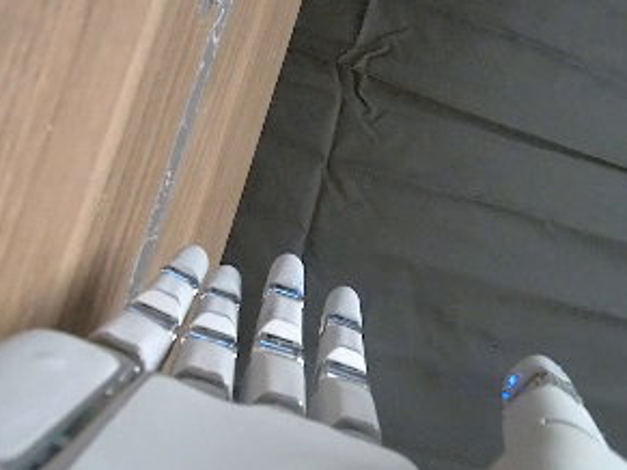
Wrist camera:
Input: Where along the depth axis is pixel column 78, row 3, counting from the camera? Measure in millimetres. No need to be exact. Leave out the unit.
Output: 140
Input: Between pixel column 606, row 145 and pixel column 138, row 37, which is further from where the shot was taken?
Output: pixel column 606, row 145
Input: Compute the depth of pixel column 455, row 287 in camera coordinates. Measure in millimetres. No need to be exact. Leave out the unit.
Output: 566
Input: Pixel column 104, row 188: less than 350 millimetres from camera? Answer yes or no.
Output: yes
Input: Is distance camera to pixel column 386, row 182 smaller than 400 millimetres? Answer yes or no.
Output: no
Input: Find the distance between pixel column 386, row 182 and pixel column 606, row 145. Measure in millimetres. No need to be exact. Leave out the unit.
Output: 278
Input: Checking: how far is pixel column 464, row 318 from my camera right now? Measure in millimetres. No need to be exact. Leave out the unit.
Output: 561
